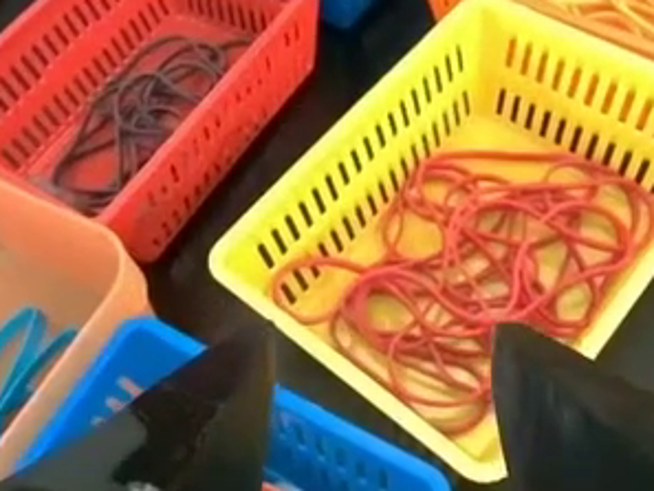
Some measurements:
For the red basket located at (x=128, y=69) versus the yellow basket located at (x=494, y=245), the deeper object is the red basket.
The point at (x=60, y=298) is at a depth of 0.294 m.
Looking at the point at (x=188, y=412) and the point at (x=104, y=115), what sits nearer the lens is the point at (x=188, y=412).
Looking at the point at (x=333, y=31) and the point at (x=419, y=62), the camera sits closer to the point at (x=419, y=62).
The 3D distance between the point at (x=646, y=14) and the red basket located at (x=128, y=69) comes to 0.249 m.
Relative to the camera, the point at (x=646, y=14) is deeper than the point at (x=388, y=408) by 0.123 m.
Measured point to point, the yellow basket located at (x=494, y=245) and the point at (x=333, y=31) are 0.148 m apart.
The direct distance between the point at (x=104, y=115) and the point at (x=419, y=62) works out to 0.163 m.
